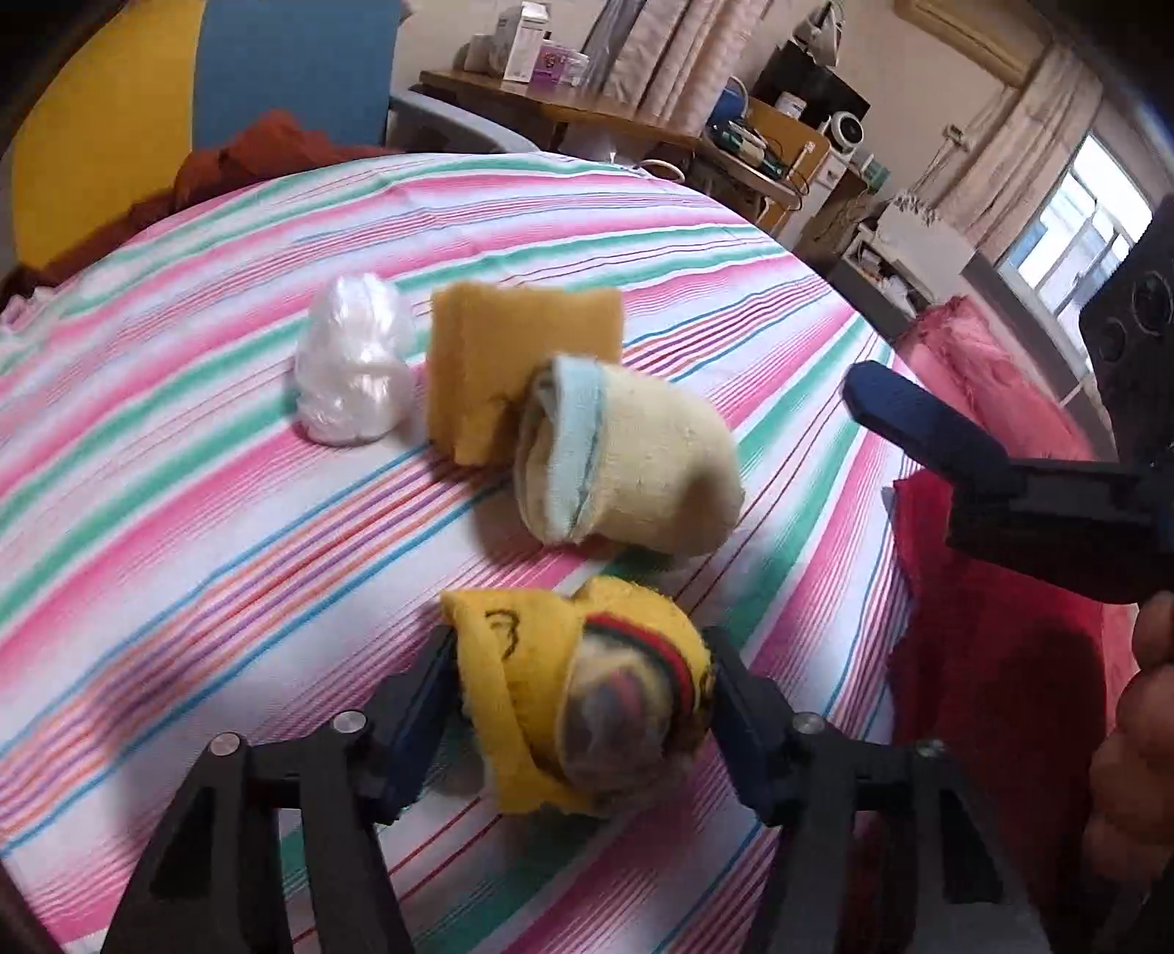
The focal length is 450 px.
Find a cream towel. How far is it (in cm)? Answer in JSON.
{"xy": [621, 455], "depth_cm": 12.4}
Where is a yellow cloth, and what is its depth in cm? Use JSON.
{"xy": [491, 336], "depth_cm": 12.7}
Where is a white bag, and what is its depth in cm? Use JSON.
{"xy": [356, 385], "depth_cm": 14.0}
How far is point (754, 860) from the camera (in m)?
0.11
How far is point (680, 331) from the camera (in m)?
0.26
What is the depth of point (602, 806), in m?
0.10
